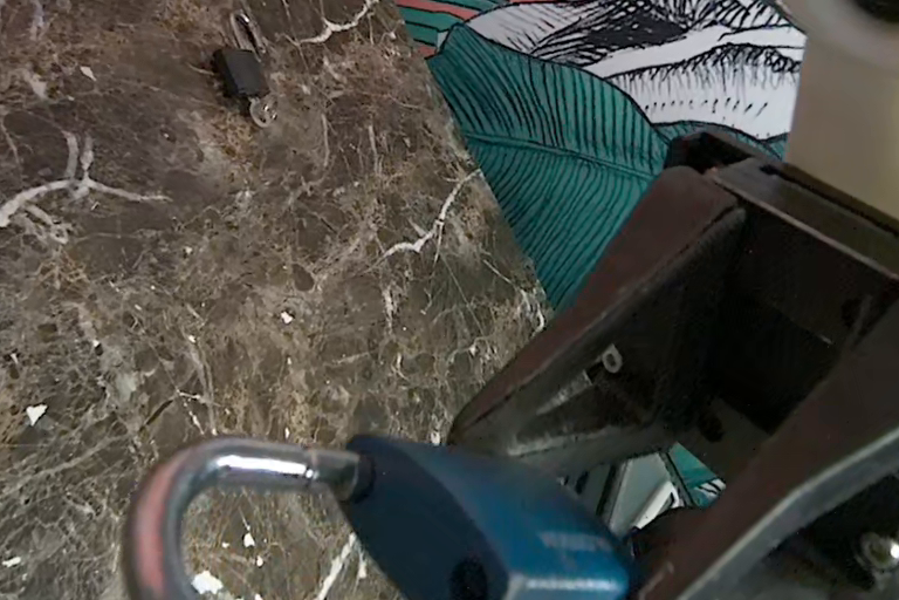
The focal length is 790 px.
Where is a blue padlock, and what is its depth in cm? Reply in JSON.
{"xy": [479, 533], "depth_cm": 10.1}
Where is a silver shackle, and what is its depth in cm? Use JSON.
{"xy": [275, 464], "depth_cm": 10.5}
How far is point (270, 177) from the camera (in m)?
0.48
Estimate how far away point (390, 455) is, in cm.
11.5
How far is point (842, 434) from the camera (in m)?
0.13
